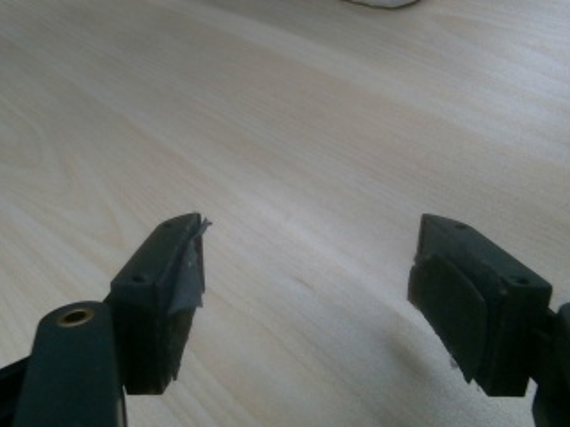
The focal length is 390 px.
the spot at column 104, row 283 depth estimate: 0.151 m.
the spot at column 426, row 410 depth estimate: 0.115 m.
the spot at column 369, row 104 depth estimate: 0.182 m.
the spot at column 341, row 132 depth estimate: 0.176 m.
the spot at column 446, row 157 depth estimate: 0.161 m.
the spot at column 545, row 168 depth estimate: 0.152 m.
